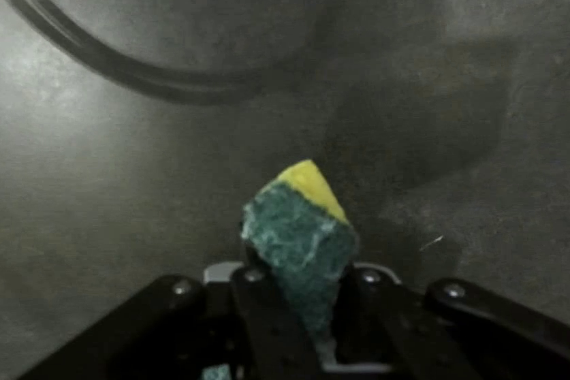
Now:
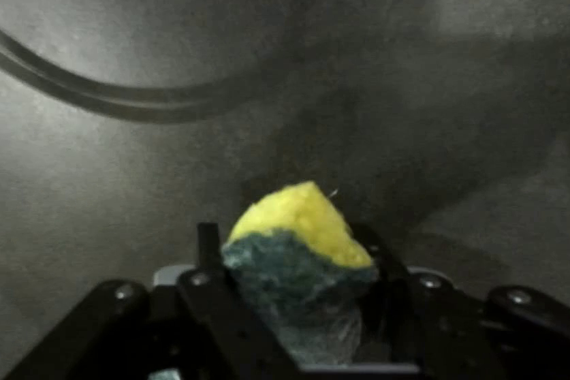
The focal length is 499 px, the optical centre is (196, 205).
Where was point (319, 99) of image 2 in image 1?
[438, 158]
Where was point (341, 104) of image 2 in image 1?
[458, 164]
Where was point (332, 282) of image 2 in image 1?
moved
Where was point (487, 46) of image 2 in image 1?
out of view
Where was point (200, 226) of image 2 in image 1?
moved
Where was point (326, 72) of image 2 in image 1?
[450, 136]
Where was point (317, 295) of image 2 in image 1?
moved
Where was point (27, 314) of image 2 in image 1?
hidden
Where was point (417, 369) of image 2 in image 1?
on the gripper
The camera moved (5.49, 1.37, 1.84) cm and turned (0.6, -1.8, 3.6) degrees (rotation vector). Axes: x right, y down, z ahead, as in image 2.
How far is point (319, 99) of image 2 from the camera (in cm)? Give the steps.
Match in image 1: (438, 158)
Lens distortion: small
Corrected for the turn = (438, 158) rotated by (-0.6, 1.8, -3.6) degrees = (454, 147)
Parallax in x = 454 - 319 = 135 px
Pixels from centre = 454 - 196 = 258 px
Depth = (focal length * move right - pixels from centre * move ahead) / parallax = (499 * 5.49 - 258 * 1.84) / 135 = (2739.51 - 474.72) / 135 = 2264.79 / 135 = 16.8 cm
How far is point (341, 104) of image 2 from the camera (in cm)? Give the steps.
Match in image 1: (458, 164)
Lens distortion: small
Corrected for the turn = (458, 164) rotated by (-0.6, 1.8, -3.6) degrees = (475, 151)
Parallax in x = 475 - 341 = 134 px
Pixels from centre = 475 - 196 = 279 px
Depth = (focal length * move right - pixels from centre * move ahead) / parallax = (499 * 5.49 - 279 * 1.84) / 134 = (2739.51 - 513.36) / 134 = 2226.15 / 134 = 16.6 cm
